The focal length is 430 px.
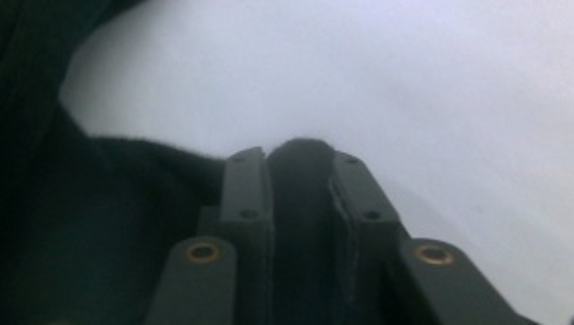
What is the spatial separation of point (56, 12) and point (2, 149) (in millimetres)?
58

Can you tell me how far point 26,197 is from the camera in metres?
0.118

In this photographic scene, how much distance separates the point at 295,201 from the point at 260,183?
0.011m

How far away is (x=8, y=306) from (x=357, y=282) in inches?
3.17

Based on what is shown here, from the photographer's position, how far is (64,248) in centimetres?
10.6

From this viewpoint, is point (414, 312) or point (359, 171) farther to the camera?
point (359, 171)

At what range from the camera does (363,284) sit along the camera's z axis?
0.080 meters

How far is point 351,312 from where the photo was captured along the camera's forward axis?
82mm

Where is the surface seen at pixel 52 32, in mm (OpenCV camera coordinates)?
(-82, -45, 143)

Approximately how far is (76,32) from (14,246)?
0.080 metres

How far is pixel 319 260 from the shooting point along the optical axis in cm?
9.0

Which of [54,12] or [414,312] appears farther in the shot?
[54,12]

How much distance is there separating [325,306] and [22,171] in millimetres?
97

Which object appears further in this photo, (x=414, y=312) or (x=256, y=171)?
(x=256, y=171)

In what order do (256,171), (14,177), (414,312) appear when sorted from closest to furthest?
(414,312) < (256,171) < (14,177)

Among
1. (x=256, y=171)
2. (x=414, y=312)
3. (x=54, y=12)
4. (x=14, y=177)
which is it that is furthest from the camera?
(x=54, y=12)

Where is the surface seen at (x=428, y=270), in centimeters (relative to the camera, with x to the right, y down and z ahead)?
(2.2, 1.7, 6.8)

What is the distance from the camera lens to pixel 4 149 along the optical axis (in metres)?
0.121

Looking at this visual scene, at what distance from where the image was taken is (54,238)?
0.357 ft

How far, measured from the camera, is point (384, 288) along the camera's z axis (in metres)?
0.076

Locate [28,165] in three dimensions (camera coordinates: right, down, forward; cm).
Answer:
(-7.9, 0.1, 12.4)

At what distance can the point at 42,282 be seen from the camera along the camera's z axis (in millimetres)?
100
